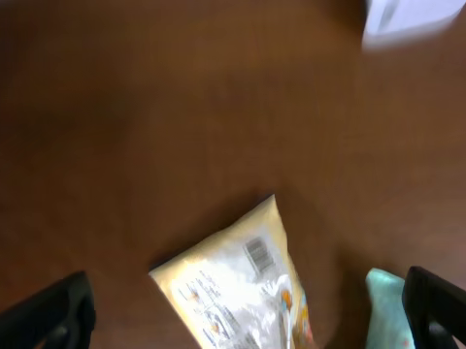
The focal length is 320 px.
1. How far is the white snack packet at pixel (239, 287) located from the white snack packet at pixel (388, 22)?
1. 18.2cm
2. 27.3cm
2
